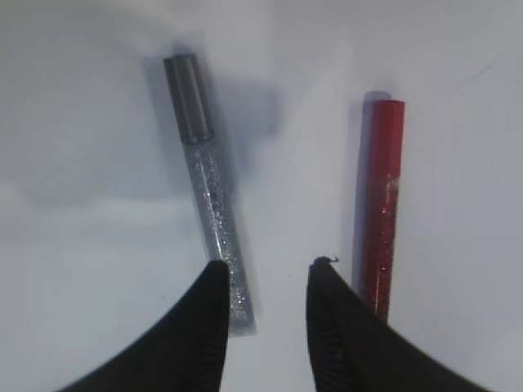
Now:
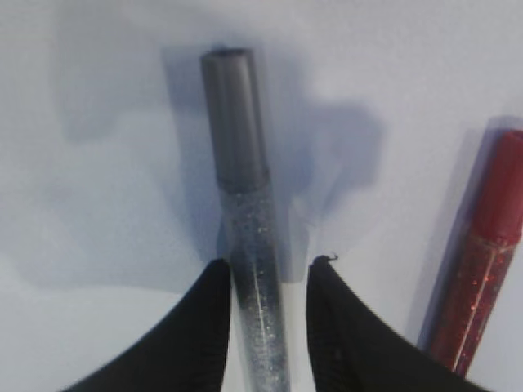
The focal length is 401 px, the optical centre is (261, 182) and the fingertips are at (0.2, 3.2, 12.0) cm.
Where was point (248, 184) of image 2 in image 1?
[199, 137]
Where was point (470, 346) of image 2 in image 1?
[386, 263]
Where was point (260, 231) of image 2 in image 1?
[211, 171]
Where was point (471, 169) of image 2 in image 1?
[361, 129]
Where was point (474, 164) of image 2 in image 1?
[362, 126]
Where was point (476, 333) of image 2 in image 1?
[388, 252]
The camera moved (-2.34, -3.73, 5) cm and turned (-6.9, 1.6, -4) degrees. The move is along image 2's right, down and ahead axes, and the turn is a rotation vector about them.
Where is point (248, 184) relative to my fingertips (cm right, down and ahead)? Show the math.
Same point in image 1: (199, 137)
Lens distortion: small
Corrected for the turn = (199, 137) rotated by (6.9, -1.6, 4) degrees = (191, 82)
Shift in y = 82 - 184 = -102 px
Pixels from centre = 82 - 182 = -100 px
Depth = (focal length · move down - pixels from centre · move ahead) / shift = (401 · (-3.73) - (-100) · 5) / (-102) = (-1495.73 - (-500)) / (-102) = -995.73 / (-102) = 9.8 cm
Right of the camera = (x - centre x) · depth / focal length = (248 - 261) · 9.8 / 401 = -0.3 cm
Down from the camera = (y - centre y) · depth / focal length = (184 - 182) · 9.8 / 401 = 0.0 cm
From the fingertips = (right, down, depth) - fingertips = (-0.3, 0.0, 9.8) - (0.2, 3.2, 12.0) = (-0.5, -3.2, -2.2) cm
Would closing now pinch that exact spot? no
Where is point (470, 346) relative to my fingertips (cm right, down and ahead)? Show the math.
Same point in image 1: (386, 263)
Lens distortion: small
Corrected for the turn = (386, 263) rotated by (6.9, -1.6, 4) degrees = (368, 221)
Shift in y = 221 - 346 = -125 px
Pixels from centre = 221 - 182 = 39 px
Depth = (focal length · move down - pixels from centre · move ahead) / shift = (401 · (-3.73) - 39 · 5) / (-125) = (-1495.73 - 195) / (-125) = -1690.73 / (-125) = 13.5 cm
Right of the camera = (x - centre x) · depth / focal length = (470 - 261) · 13.5 / 401 = 7.0 cm
Down from the camera = (y - centre y) · depth / focal length = (346 - 182) · 13.5 / 401 = 5.5 cm
From the fingertips = (right, down, depth) - fingertips = (7.0, 5.5, 13.5) - (0.2, 3.2, 12.0) = (6.8, 2.3, 1.5) cm
Would closing now pinch that exact spot? no
